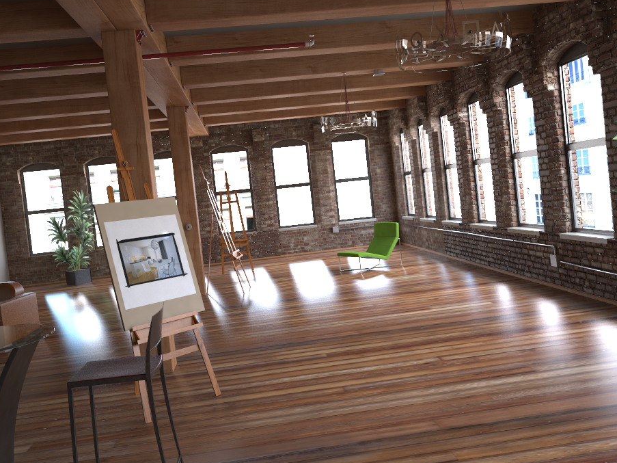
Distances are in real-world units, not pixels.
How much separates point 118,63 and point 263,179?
30.8 ft

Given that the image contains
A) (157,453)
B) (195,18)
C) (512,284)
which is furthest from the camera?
(512,284)

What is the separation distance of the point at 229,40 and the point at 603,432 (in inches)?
213

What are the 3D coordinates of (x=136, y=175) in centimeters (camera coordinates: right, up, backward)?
(-153, 50, -538)

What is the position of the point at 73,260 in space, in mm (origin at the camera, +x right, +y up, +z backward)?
(-5344, -665, -13816)

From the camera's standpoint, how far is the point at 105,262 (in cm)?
1441

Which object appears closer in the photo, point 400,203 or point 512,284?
point 512,284

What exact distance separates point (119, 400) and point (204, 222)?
32.5ft

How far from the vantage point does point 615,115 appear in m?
5.91

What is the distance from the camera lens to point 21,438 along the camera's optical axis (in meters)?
4.24

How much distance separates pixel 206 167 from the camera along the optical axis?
14.5 m

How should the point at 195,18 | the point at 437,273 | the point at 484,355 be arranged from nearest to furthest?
the point at 484,355 < the point at 195,18 < the point at 437,273

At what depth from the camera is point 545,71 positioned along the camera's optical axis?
712cm

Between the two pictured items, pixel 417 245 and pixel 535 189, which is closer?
pixel 535 189

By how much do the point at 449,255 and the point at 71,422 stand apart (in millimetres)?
9320

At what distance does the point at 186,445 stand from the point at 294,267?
870 cm

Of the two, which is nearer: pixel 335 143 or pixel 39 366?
pixel 39 366

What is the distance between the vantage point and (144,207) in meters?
4.72

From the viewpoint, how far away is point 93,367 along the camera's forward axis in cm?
310

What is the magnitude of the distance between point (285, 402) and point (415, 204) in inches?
373

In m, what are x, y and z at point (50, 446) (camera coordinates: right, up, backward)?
(-1.70, -1.41, -4.05)

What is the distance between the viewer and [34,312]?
7930mm

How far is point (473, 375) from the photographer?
4556mm
